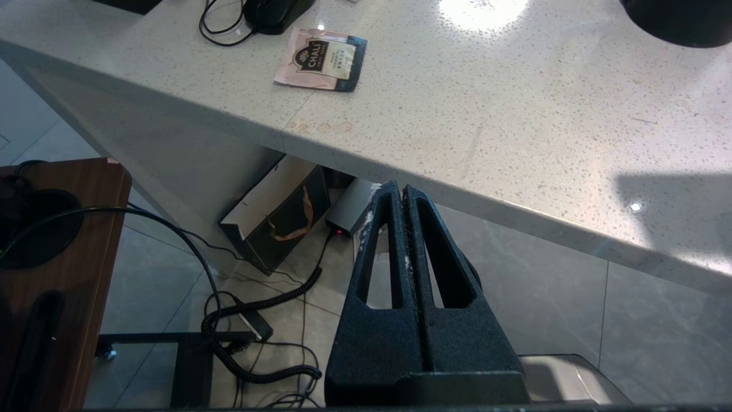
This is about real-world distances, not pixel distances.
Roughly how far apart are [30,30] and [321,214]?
84.8cm

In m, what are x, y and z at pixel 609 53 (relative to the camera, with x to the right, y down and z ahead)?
(0.286, -0.187, 0.436)

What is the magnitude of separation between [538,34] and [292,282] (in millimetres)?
965

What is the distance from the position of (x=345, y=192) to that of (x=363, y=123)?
0.907 m

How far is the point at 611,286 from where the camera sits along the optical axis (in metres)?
1.171

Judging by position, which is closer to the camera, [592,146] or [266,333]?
[592,146]

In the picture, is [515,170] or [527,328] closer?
[515,170]

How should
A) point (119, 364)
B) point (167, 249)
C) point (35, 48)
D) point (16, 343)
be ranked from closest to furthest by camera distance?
point (16, 343) < point (35, 48) < point (119, 364) < point (167, 249)

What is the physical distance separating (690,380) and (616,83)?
107.4 cm

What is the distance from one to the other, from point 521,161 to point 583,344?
976 mm

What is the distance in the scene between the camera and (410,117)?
38.4cm

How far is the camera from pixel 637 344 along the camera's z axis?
1.081 m

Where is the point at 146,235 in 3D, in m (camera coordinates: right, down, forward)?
(-0.761, 0.084, 1.258)

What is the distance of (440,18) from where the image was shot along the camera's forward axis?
0.463m

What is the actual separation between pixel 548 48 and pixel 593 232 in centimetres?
24.0

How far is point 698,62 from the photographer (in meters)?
0.429

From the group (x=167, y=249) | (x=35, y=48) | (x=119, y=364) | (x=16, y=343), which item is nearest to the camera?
(x=16, y=343)

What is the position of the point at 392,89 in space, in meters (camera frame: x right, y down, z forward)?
(0.026, -0.132, 0.404)

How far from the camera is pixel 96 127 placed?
1.943 ft

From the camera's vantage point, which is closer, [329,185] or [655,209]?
[655,209]

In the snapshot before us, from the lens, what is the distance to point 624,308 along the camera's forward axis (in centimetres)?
113.6

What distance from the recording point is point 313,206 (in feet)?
3.733

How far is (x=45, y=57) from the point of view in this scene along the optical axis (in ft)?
1.425
